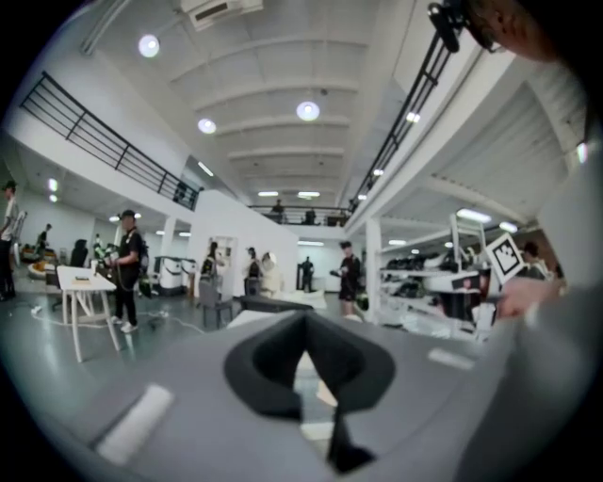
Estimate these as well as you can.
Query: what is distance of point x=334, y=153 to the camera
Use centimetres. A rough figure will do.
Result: ~550cm
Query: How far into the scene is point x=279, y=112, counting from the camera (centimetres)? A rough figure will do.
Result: ~391cm
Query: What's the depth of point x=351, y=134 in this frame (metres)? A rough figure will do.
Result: ~4.32m
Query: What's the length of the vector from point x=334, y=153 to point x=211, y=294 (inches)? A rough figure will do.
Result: ~256in
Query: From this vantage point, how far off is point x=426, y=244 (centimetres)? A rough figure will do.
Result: ~159cm
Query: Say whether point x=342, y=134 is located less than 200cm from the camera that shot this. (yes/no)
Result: no
